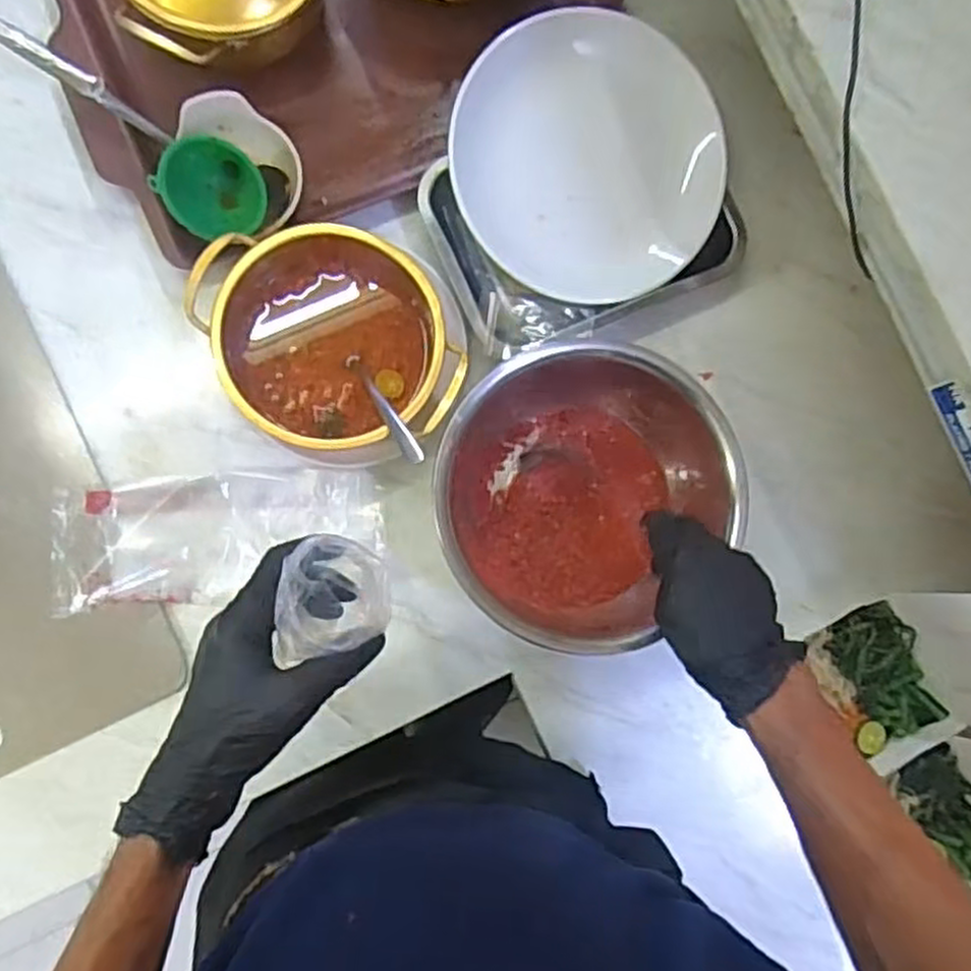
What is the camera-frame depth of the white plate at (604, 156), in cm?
65.4
